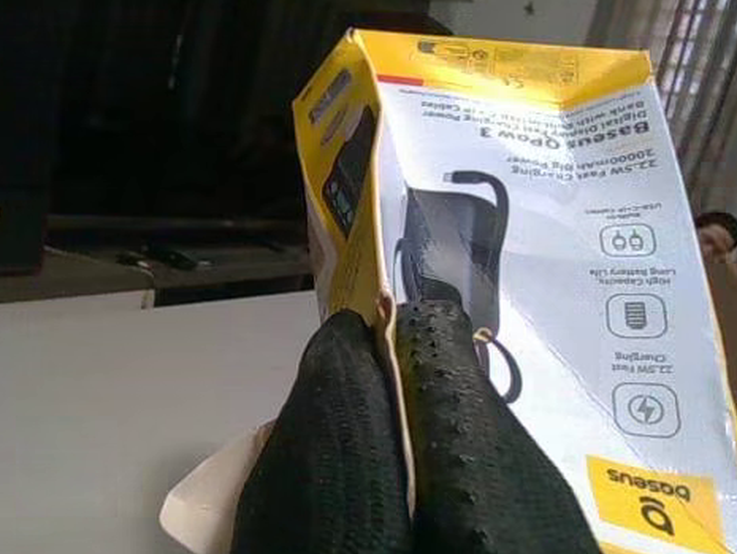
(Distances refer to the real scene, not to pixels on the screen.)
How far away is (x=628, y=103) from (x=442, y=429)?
0.121 m

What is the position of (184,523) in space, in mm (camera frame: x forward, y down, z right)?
(83, 33, -25)

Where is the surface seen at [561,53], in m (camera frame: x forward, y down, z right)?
(0.172, -0.059, 0.050)

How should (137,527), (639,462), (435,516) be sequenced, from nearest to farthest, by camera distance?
(435,516), (639,462), (137,527)

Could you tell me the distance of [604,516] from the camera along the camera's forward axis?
0.095 meters

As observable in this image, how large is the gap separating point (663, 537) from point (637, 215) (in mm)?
71

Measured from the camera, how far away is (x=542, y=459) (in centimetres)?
6.9

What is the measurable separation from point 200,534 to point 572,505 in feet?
0.150

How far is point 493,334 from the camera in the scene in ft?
0.401

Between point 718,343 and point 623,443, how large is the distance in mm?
30

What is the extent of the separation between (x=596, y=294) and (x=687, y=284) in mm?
18

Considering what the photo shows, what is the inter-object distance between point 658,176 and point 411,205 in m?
0.057

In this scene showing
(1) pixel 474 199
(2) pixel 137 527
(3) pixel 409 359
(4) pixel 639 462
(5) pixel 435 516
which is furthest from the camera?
(2) pixel 137 527

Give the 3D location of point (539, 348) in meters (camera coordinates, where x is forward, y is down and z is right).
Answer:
(0.123, 0.014, 0.032)

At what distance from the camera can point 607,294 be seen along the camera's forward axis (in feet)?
0.431

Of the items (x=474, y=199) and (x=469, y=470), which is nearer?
(x=469, y=470)

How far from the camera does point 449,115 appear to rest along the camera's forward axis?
152mm

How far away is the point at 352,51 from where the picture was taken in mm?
155

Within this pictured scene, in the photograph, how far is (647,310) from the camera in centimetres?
12.8

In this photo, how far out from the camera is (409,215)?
0.134m

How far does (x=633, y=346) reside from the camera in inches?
4.83

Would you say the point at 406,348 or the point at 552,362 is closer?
the point at 406,348
